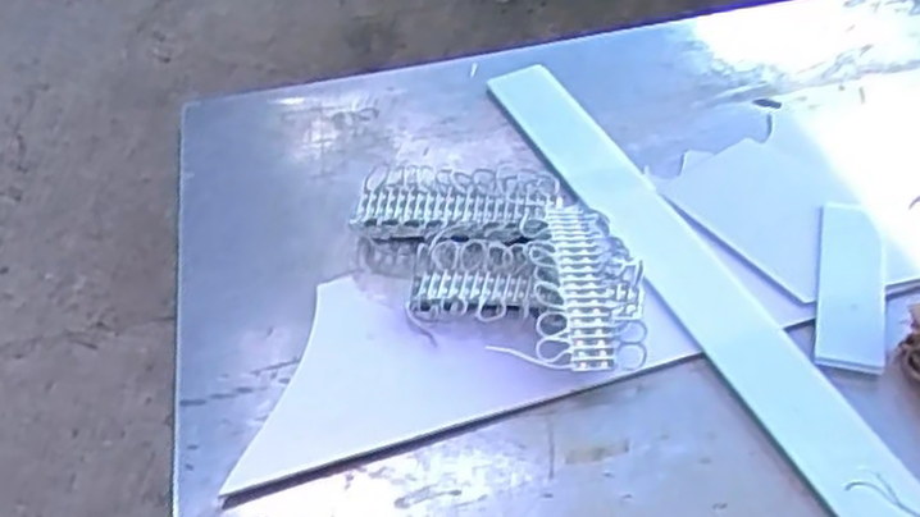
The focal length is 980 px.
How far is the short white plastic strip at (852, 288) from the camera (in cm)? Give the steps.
Edge pixels: (857, 206), (848, 370)
True size ≈ 10.3 cm
Apparent size = sqrt((857 - 848)^2 + (370 - 206)^2) = 164 px
Depth = focal length * true size / apparent size = 980 * 10.3 / 164 = 61.5 cm
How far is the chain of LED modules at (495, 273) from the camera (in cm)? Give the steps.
Edge pixels: (351, 225), (646, 328)
True size ≈ 20.4 cm
Apparent size = sqrt((646 - 351)^2 + (328 - 225)^2) = 312 px
Depth = focal length * true size / apparent size = 980 * 20.4 / 312 = 64.1 cm
